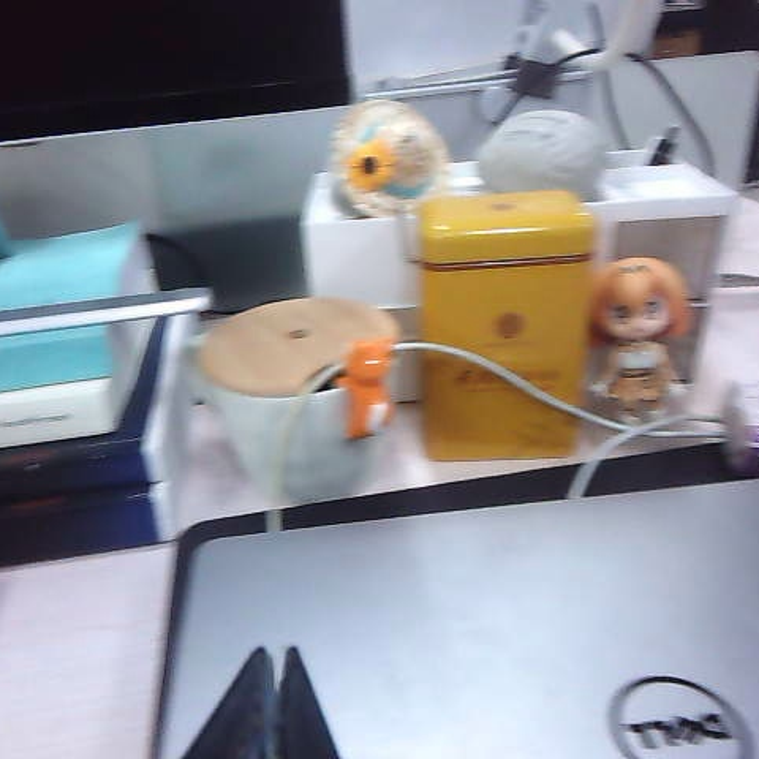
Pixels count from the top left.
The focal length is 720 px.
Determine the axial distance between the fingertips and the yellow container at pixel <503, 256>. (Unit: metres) 0.258 metres
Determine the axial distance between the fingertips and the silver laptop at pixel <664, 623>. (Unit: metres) 0.112 metres
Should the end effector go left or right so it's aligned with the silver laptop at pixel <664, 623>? right
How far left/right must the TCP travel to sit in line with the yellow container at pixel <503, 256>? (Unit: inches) 3.0 inches right
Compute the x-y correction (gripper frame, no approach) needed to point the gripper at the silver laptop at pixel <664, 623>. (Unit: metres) 0.118 metres right, 0.125 metres down
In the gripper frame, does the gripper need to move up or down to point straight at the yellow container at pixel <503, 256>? down
